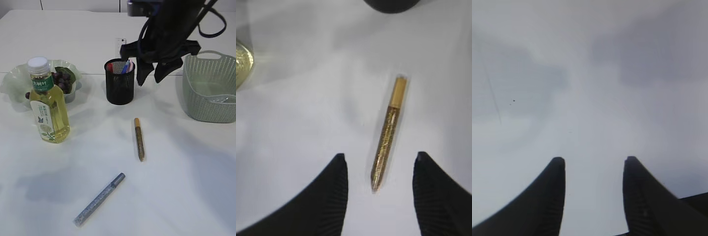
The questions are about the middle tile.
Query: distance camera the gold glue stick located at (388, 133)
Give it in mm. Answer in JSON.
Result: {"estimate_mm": 262}
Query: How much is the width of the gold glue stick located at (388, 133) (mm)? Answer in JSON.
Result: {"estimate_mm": 14}
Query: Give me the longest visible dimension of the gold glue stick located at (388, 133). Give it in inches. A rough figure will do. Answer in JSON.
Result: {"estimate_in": 5}
